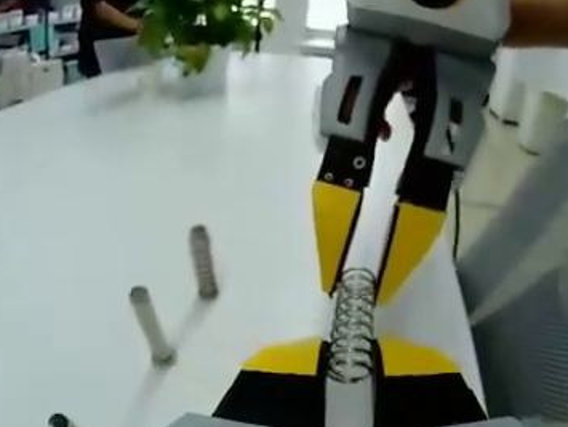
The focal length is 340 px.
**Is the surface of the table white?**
Yes, it is white.

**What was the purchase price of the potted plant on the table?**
The price of the plant cannot be determined from the photo.

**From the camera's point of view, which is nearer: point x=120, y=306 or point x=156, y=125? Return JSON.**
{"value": "point x=120, y=306"}

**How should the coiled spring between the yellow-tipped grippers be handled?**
It should be gripped gently and kept aligned so that its coils are not bent or suddenly released.

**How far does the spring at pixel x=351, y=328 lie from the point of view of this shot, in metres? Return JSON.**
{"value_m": 0.117}

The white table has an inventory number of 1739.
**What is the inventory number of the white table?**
The inventory number of the white table is 1739.

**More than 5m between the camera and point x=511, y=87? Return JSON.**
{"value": false}

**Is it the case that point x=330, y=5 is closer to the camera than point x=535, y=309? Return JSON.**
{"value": false}

